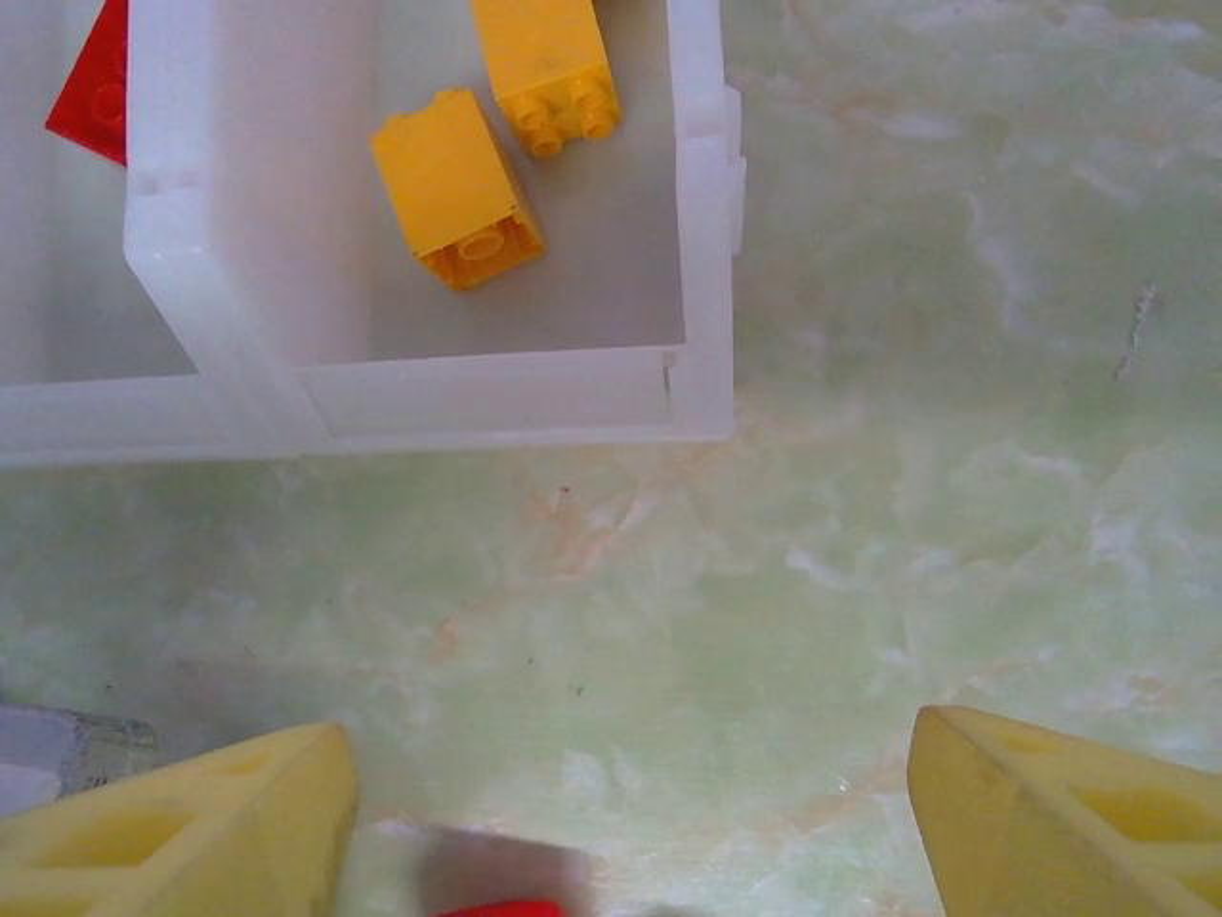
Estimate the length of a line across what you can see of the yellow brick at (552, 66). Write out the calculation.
Physical size ~ 3.1 cm
Endpoints: (491, 84), (603, 53)
Apparent size = sqrt((603 - 491)**2 + (84 - 53)**2) = 116 px
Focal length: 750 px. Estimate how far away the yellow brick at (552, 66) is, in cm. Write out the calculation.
Distance from the camera = focal length * physical size / apparent size = 750 * 3.1 / 116 = 20.0 cm
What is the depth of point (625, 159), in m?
0.224
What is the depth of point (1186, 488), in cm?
19.4
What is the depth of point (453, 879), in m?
0.217
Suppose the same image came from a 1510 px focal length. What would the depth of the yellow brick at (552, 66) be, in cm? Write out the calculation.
Distance from the camera = focal length * physical size / apparent size = 1510 * 3.1 / 116 = 40.4 cm
